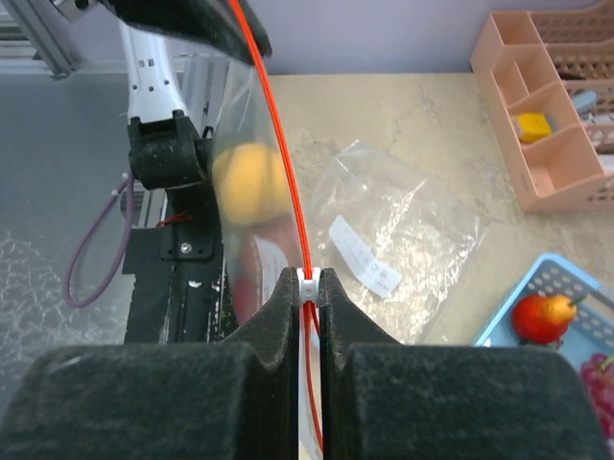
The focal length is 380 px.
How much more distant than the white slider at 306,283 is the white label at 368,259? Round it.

0.36 m

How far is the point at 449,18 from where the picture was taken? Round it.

0.62 m

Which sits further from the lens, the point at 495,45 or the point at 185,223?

the point at 495,45

